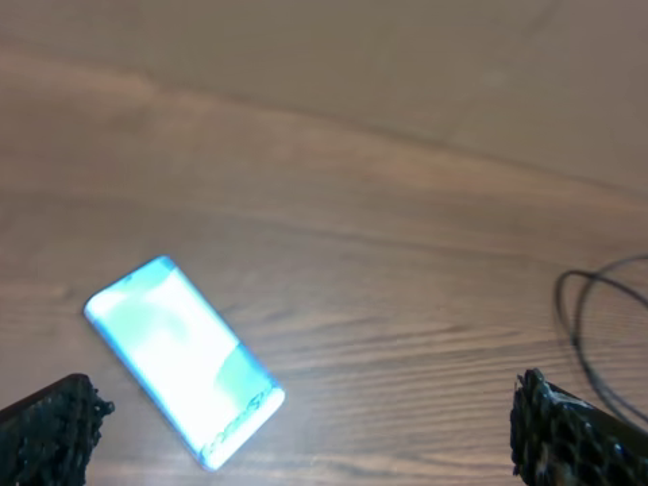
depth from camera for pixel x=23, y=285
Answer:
~32.6 cm
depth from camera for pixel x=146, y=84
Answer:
~46.7 cm
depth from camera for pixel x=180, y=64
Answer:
~46.6 cm
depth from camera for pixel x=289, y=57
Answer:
~47.0 cm
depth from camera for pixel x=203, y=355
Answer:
~33.9 cm
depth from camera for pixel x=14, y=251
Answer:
~33.5 cm
